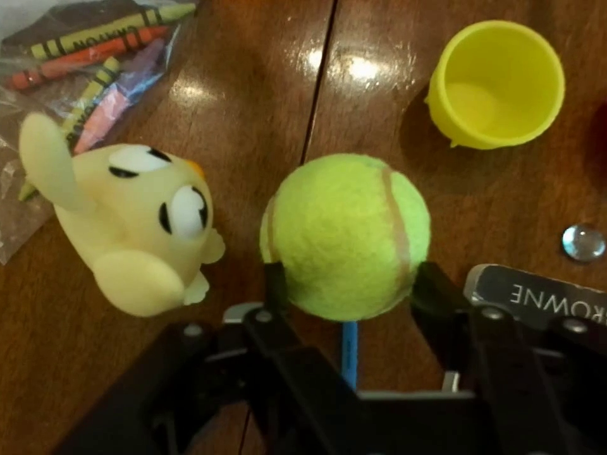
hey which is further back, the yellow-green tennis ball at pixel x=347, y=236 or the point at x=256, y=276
The point at x=256, y=276

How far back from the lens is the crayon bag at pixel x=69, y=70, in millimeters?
About 223 mm

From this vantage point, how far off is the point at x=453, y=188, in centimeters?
About 24.9 cm

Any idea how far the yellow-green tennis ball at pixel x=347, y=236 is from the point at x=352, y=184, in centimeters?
About 1.7 cm

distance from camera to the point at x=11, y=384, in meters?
About 0.216 m

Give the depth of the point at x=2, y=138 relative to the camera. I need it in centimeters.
About 21.6 cm

